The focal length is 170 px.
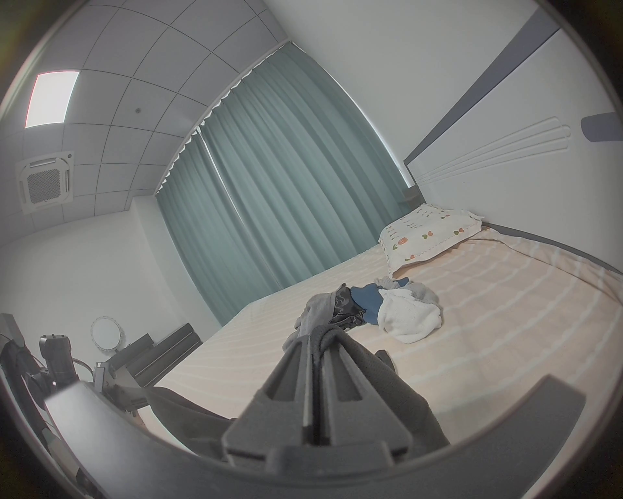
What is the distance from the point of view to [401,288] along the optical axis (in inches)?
16.91

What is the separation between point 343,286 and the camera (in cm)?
63.8

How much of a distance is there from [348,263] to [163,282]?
2.810m

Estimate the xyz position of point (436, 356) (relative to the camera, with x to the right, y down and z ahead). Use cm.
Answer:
(24.8, 20.9, 24.8)

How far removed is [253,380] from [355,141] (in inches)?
71.24

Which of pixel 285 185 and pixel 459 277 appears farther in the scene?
pixel 285 185

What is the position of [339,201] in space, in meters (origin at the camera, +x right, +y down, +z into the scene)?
(0.278, -0.453, 1.555)

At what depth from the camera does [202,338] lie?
2250 mm

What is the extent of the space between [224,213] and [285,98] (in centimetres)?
152.1

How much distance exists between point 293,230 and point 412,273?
1345 millimetres

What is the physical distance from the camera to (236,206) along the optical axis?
6.224 feet

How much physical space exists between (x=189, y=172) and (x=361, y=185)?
2391 mm

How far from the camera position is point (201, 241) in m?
2.228

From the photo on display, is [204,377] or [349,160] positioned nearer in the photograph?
[204,377]

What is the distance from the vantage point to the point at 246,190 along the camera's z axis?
5.904 feet

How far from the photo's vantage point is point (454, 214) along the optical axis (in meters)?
0.575

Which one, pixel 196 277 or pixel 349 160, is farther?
pixel 196 277

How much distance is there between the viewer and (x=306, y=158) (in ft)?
5.022

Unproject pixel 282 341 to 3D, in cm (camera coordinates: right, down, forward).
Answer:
(-11.8, 38.3, 64.3)

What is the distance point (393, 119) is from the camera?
2.681 feet

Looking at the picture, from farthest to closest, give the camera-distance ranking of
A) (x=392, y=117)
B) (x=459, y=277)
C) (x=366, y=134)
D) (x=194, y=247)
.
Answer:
(x=194, y=247) → (x=366, y=134) → (x=392, y=117) → (x=459, y=277)

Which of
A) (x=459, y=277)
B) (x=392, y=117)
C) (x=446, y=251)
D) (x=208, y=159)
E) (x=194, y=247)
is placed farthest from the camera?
(x=194, y=247)

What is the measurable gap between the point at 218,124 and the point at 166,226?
2.018m
